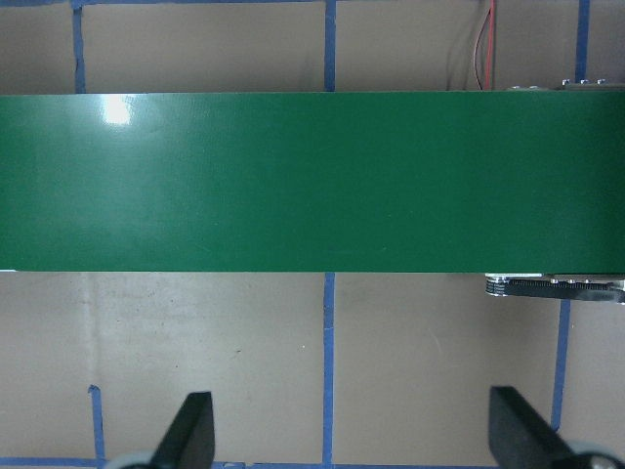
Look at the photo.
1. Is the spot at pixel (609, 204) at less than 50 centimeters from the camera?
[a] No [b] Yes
[b]
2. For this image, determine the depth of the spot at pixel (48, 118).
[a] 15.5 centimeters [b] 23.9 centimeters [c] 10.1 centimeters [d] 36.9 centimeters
[d]
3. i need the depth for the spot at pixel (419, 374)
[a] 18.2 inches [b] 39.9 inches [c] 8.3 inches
[a]
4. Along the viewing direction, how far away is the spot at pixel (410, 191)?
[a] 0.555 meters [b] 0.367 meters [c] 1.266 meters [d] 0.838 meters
[b]
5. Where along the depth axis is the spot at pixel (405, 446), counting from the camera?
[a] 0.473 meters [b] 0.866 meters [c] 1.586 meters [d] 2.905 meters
[a]
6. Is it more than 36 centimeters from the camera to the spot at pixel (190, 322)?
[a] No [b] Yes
[b]
